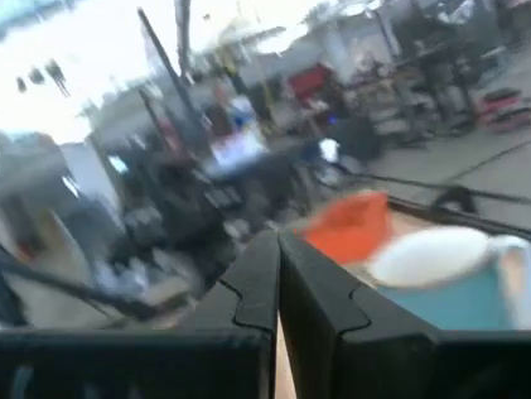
Sideways move to line up with the pale blue mug, please. Measure in meters. Tell me briefly.

Approximately 0.130m right.

In the robot's wrist image, does the tool tip move up or down to aim at the pale blue mug? Tell me briefly.

Down, in the camera frame.

Moving forward 0.1m along where it's aimed, does the hand stay short of the pale blue mug? (Y/N)

Y

